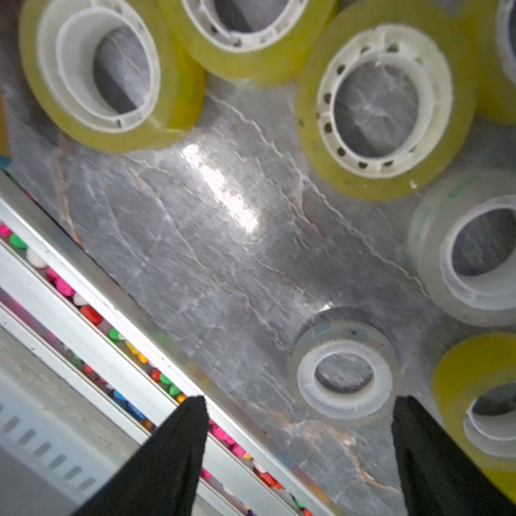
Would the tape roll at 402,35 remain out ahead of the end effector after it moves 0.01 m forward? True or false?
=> True
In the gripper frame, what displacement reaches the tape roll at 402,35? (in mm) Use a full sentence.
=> Go 26 mm to the right, 101 mm up and 27 mm forward.
